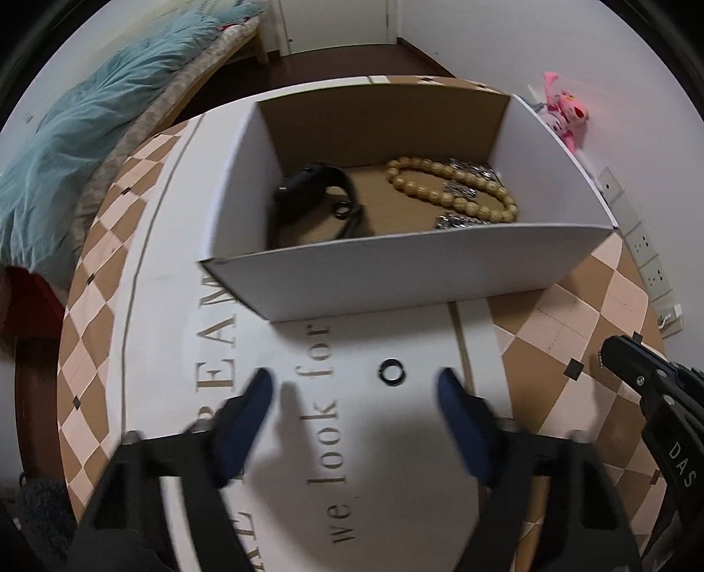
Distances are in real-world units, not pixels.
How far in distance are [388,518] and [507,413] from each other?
8.3 centimetres

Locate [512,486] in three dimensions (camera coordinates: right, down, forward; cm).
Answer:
(4.0, 4.7, 4.7)

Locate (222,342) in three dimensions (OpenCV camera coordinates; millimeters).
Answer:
(-77, 26, 144)

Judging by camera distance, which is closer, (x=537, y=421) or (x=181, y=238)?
(x=537, y=421)

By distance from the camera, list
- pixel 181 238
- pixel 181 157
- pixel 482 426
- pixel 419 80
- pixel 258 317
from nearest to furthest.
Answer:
1. pixel 482 426
2. pixel 258 317
3. pixel 181 238
4. pixel 181 157
5. pixel 419 80

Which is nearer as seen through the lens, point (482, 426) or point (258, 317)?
point (482, 426)

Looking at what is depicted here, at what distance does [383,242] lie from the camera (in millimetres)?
81

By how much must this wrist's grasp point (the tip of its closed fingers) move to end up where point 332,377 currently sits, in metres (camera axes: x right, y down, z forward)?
(-0.011, 0.005, 0.003)

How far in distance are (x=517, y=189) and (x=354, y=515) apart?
228 mm

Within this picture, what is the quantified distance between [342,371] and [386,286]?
5.1 centimetres

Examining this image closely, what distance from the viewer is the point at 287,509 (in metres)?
0.106

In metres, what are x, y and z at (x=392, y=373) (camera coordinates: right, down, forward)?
(0.020, 0.038, 0.133)

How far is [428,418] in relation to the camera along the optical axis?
0.122m

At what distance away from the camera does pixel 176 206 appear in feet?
0.630

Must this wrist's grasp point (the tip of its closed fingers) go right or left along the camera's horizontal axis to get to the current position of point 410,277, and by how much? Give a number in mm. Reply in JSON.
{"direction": "right", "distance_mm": 24}

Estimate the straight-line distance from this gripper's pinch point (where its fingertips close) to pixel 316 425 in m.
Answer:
0.035

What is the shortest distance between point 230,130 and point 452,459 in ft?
1.141

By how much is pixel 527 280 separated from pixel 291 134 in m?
0.172

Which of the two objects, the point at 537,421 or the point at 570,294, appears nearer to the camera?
the point at 537,421

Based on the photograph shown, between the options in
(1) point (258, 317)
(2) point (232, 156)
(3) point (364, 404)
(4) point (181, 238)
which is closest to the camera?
(2) point (232, 156)

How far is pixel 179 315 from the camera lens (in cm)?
15.2

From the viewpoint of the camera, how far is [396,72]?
45.66 inches

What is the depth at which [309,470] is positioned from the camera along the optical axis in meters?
0.115

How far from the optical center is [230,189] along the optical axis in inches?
3.87

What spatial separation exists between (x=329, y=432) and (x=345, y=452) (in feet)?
0.042

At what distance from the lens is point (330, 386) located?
5.19 inches

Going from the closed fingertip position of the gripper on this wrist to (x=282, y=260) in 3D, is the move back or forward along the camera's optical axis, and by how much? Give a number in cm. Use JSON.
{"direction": "back", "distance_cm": 4.6}
